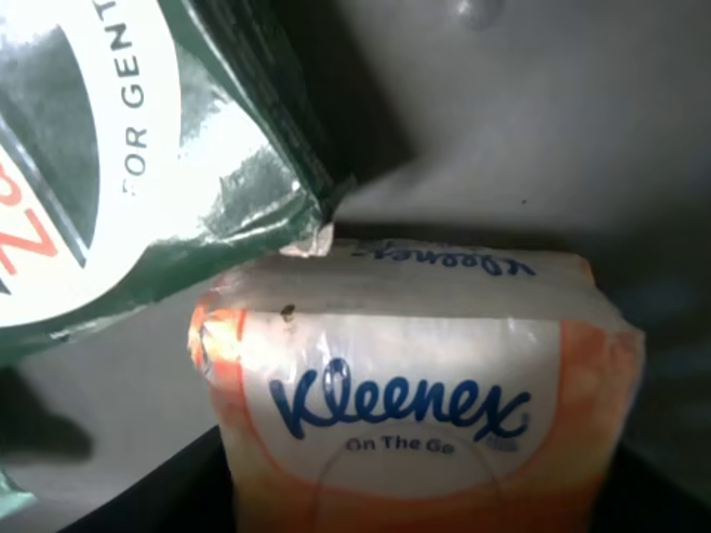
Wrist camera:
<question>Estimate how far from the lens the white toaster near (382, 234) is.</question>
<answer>White toaster not found</answer>
<question>Any orange-and-white Kleenex pack in view?</question>
<answer>Yes</answer>
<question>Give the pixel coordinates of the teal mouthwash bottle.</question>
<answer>No teal mouthwash bottle in this image</answer>
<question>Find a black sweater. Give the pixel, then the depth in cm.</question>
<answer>Not in the image</answer>
